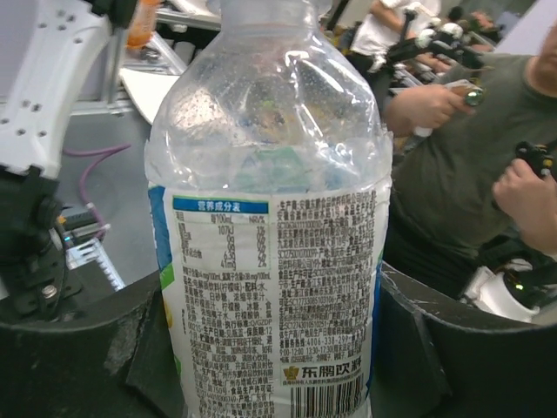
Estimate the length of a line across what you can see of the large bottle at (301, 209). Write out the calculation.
Real span ≈ 5.6 cm
Edges: (151, 209), (387, 209)
Span in pixels = 387 − 151 = 236 px
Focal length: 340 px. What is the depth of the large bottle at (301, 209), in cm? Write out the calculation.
Distance from the camera = focal length × real span / span in pixels = 340 × 5.6 / 236 = 8.1 cm
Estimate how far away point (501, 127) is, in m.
0.721
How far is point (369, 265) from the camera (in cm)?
8.2
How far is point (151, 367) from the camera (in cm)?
8.7
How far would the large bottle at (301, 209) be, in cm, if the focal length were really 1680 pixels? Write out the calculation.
Distance from the camera = focal length × real span / span in pixels = 1680 × 5.6 / 236 = 39.9 cm
